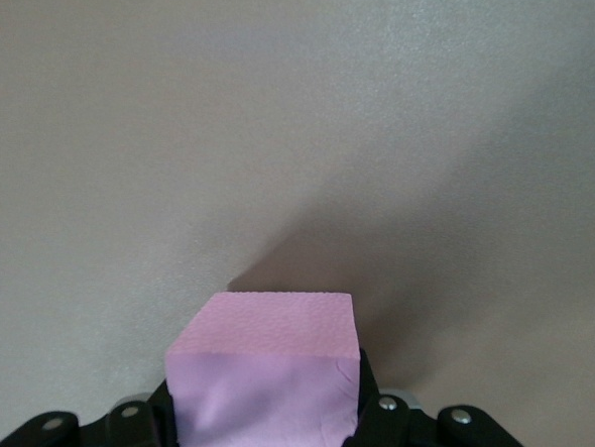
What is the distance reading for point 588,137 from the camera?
147 millimetres

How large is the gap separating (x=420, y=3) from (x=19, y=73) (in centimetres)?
17.9

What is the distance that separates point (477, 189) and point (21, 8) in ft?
0.701

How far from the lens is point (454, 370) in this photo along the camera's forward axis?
6.66 inches

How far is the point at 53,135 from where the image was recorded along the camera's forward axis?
18.2 centimetres

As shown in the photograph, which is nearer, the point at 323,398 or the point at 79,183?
the point at 323,398

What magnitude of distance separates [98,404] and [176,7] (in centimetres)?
19.6

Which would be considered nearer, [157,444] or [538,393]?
[157,444]

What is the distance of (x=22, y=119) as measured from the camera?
0.183 m

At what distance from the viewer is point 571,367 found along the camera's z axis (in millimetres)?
161

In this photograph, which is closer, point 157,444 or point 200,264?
point 157,444

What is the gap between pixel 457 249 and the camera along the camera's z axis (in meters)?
0.161

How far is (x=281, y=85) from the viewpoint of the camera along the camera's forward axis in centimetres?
16.2

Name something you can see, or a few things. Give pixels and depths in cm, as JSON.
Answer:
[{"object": "pink block", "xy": [266, 382], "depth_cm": 11.7}]

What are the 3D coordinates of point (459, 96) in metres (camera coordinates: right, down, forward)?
(0.064, -0.050, 0.152)

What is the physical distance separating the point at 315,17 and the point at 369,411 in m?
0.144

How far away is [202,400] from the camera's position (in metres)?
0.119

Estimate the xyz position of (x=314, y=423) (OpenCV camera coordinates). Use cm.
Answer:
(0.5, 6.1, 11.8)
